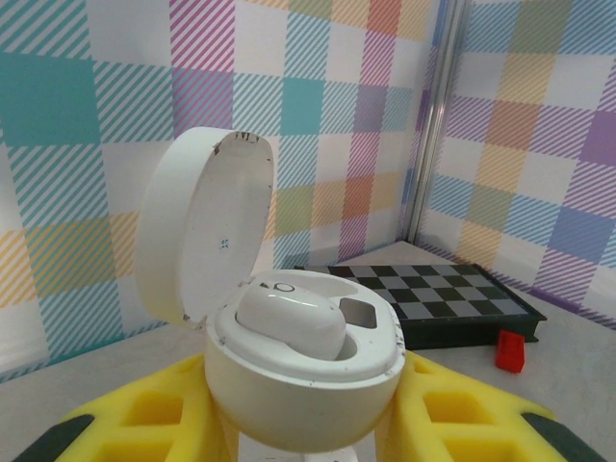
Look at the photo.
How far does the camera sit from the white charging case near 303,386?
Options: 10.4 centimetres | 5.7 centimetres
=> 5.7 centimetres
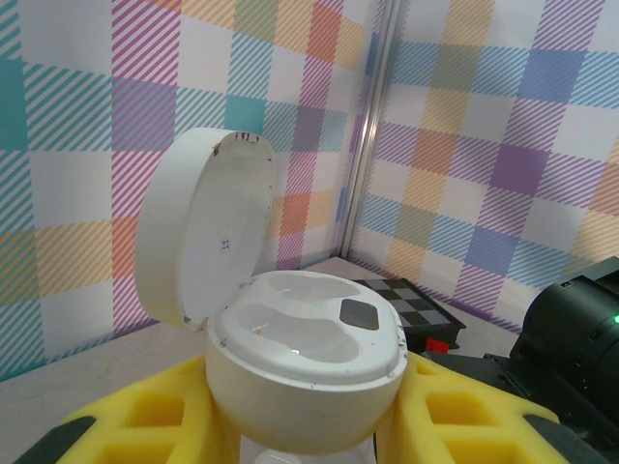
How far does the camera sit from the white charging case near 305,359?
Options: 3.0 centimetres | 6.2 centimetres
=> 6.2 centimetres
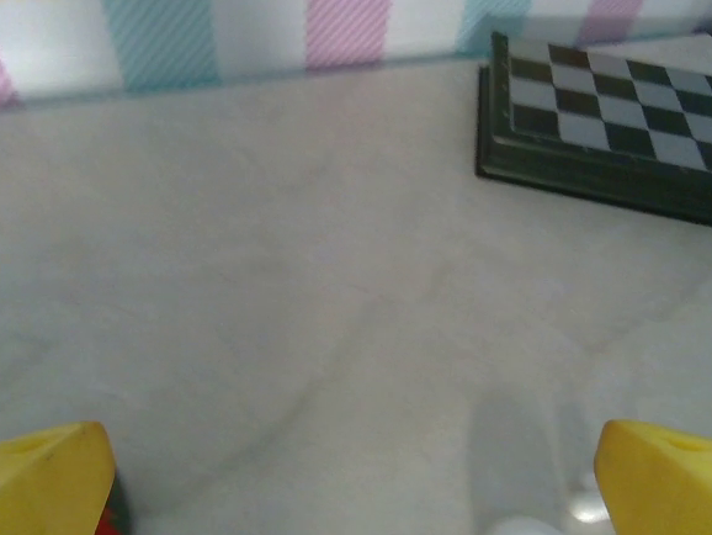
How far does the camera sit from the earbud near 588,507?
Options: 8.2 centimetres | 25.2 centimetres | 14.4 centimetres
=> 25.2 centimetres
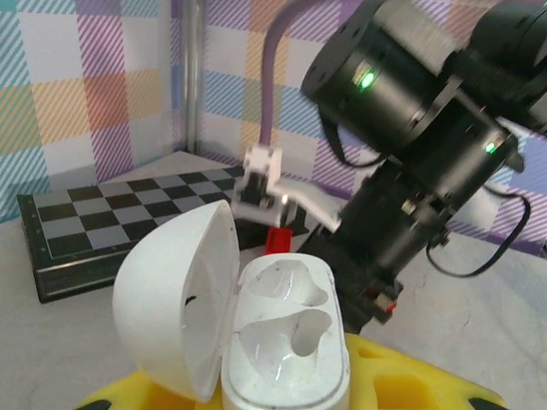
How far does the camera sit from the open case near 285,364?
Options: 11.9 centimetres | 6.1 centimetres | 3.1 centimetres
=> 6.1 centimetres
